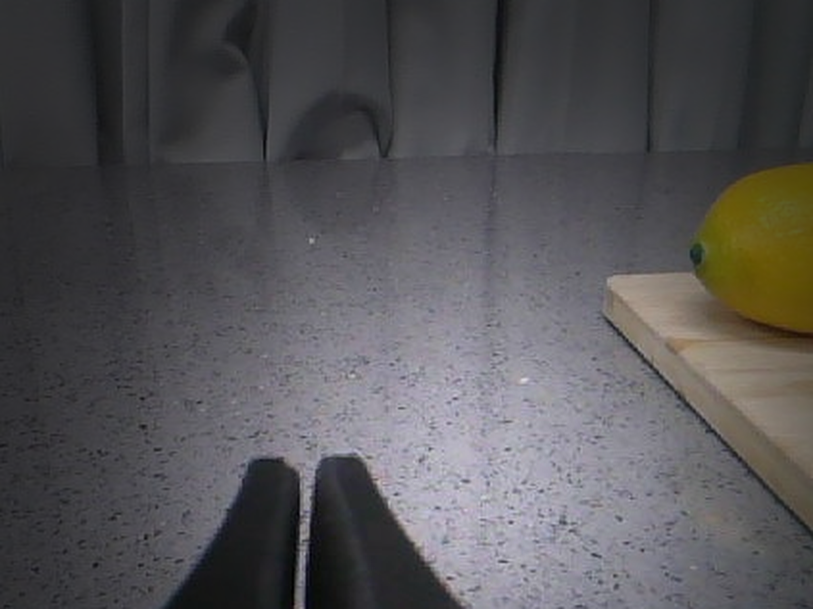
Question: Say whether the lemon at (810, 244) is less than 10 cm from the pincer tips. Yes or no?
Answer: No

